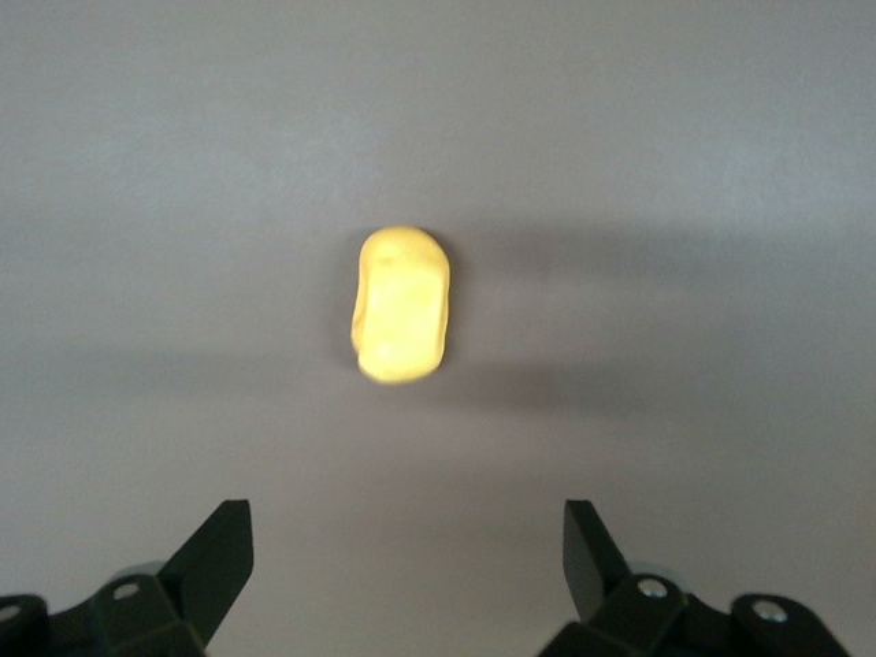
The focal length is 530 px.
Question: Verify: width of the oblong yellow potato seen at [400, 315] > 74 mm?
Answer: No.

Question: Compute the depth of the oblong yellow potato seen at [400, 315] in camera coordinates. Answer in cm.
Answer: 28.9 cm.

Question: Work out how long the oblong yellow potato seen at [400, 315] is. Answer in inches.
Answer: 3.4 in.

